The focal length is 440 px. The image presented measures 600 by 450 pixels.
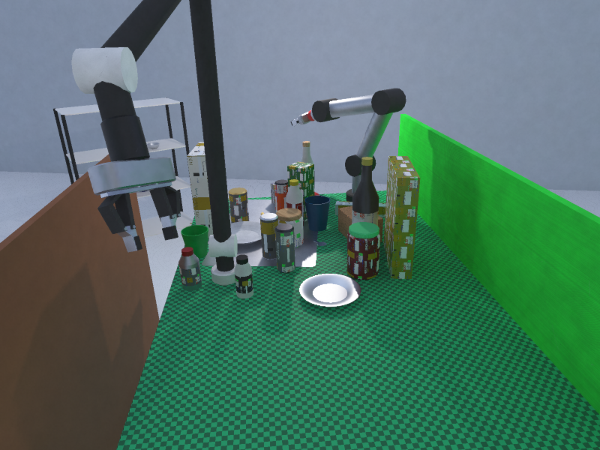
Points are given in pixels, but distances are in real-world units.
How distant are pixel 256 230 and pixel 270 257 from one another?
0.216 meters

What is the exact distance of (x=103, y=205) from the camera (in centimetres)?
59.3

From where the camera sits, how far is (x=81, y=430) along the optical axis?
1173 millimetres

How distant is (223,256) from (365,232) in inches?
15.08

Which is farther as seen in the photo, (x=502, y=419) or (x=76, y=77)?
(x=502, y=419)

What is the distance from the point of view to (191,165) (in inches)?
54.63

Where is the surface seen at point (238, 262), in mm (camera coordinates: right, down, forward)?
(-153, 93, 1112)

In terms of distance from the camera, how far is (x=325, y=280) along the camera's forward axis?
120.1 centimetres

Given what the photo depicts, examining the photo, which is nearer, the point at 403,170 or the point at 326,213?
the point at 403,170

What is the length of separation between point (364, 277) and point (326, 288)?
11.1 centimetres

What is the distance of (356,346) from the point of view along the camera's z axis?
96.1 centimetres

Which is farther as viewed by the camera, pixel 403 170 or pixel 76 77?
pixel 403 170

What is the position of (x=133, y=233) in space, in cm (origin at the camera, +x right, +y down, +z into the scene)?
(-23.2, 1.2, 61.6)

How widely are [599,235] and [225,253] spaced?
0.826 m

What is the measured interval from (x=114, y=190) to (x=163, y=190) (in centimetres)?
9.5

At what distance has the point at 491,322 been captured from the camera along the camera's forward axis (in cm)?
102.4

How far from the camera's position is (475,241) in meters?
1.202

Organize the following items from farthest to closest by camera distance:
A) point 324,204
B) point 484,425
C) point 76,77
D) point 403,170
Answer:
point 324,204, point 403,170, point 484,425, point 76,77

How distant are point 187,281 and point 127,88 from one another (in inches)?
25.51

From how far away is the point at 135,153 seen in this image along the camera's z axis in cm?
62.5

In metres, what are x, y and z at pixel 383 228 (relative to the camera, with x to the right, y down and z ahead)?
(0.288, 0.012, 1.528)

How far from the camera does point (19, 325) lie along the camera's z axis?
0.917 m

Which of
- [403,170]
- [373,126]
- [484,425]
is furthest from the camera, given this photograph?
[373,126]
